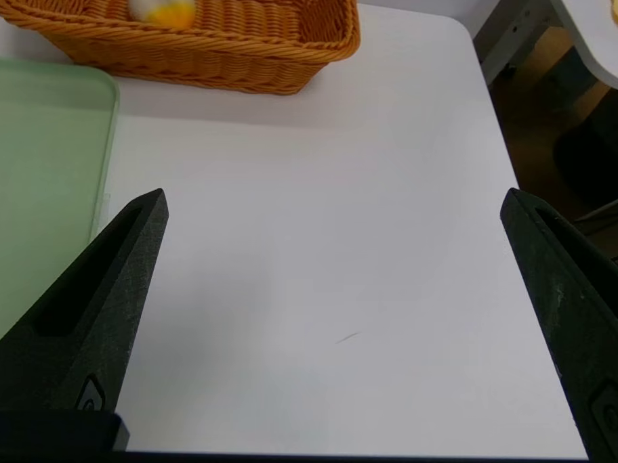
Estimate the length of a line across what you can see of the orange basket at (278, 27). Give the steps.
Actual size ≈ 26.0 cm
Edge pixels: (42, 34), (359, 34)
Size in pixels = 359 - 42 = 317 px
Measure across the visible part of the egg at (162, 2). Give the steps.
Actual size ≈ 6.1 cm
Edge pixels: (129, 2), (194, 2)
Size in pixels = 194 - 129 = 65 px
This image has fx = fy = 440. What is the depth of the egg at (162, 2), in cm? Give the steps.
Depth = focal length · actual size / size in pixels = 440 · 6.1 / 65 = 41.3 cm
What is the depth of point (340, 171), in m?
0.416
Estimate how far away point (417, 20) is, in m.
0.545
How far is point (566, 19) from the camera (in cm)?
62.4
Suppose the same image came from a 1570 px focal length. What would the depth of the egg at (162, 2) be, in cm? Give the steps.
Depth = focal length · actual size / size in pixels = 1570 · 6.1 / 65 = 147.3 cm
